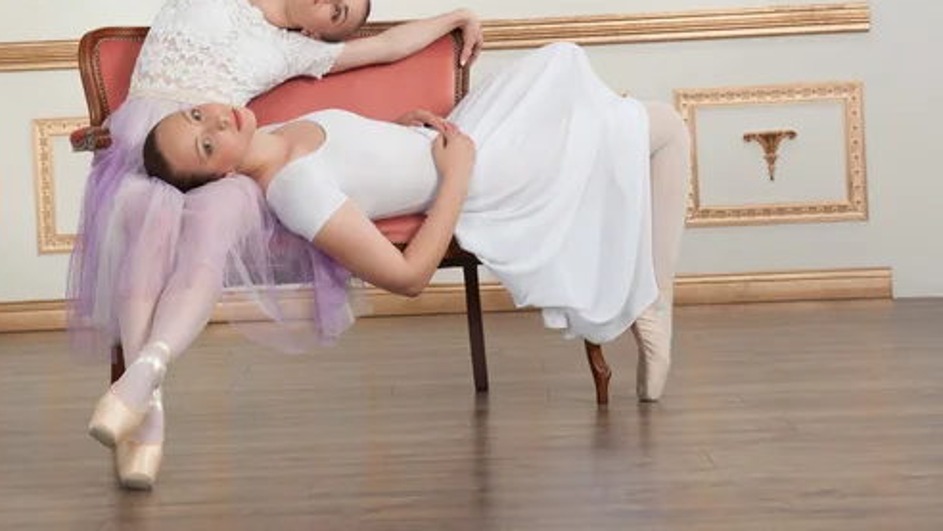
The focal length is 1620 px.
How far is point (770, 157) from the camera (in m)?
5.062
